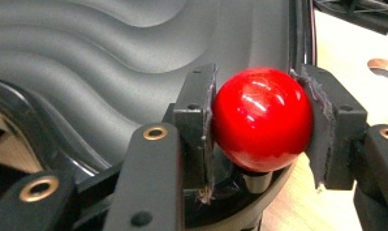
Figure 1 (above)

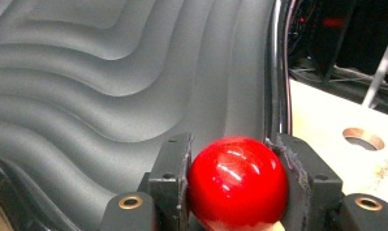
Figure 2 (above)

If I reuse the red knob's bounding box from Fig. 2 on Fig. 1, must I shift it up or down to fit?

up

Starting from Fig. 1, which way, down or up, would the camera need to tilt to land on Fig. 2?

up

